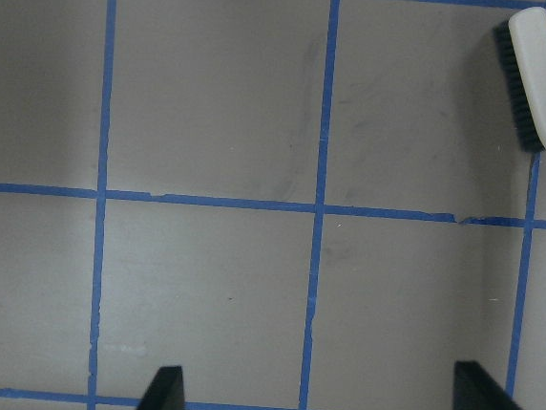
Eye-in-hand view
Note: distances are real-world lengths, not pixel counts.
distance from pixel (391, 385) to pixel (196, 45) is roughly 44.4 centimeters
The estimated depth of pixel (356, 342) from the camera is 50.3 centimeters.
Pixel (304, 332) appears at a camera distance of 50.4 centimeters.
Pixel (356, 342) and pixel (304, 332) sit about 6.2 centimeters from each other.
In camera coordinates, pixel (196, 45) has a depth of 48.7 centimeters.
